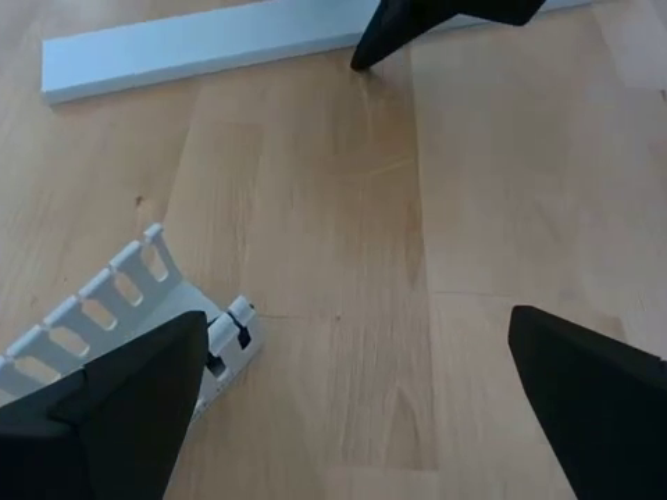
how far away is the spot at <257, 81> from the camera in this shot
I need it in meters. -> approximately 0.271 m
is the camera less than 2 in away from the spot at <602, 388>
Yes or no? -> no
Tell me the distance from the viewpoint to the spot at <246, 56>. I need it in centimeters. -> approximately 27.3 cm
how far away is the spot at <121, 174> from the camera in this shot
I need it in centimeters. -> approximately 23.3 cm
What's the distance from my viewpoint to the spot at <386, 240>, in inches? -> approximately 8.6 in
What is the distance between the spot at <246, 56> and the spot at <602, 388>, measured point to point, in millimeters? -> approximately 261 mm
